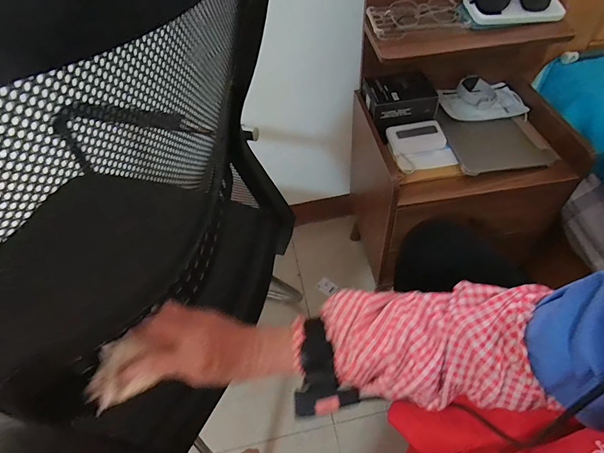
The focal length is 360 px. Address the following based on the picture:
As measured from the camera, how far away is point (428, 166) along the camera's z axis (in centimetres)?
69.6

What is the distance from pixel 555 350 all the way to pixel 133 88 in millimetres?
435

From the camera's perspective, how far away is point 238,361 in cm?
38.2

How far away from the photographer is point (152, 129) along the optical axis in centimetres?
40.4

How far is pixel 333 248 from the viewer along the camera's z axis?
3.806 feet

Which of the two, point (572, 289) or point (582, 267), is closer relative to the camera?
point (572, 289)

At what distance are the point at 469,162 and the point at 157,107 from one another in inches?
21.99

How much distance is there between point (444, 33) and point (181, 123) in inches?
20.00

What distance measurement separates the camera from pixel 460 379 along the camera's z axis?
346 millimetres

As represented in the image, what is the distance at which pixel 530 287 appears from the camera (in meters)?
0.325

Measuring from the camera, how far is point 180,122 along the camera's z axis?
1.360 feet

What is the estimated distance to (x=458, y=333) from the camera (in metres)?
0.338

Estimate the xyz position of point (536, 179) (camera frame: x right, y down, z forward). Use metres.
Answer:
(0.427, -0.085, 0.655)

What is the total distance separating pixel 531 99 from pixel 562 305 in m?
0.638

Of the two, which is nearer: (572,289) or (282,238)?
(572,289)

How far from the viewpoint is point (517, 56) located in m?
0.759

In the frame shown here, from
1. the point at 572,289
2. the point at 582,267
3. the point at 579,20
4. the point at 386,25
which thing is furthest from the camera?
the point at 579,20

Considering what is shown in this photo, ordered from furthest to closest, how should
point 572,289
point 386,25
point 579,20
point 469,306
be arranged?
point 579,20, point 386,25, point 469,306, point 572,289

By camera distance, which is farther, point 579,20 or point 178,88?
point 579,20

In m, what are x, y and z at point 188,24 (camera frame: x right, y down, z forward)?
(-0.116, -0.207, 0.374)

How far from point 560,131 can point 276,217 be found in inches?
22.02

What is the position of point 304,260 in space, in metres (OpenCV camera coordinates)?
(0.007, 0.107, 1.153)

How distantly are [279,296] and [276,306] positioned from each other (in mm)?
63
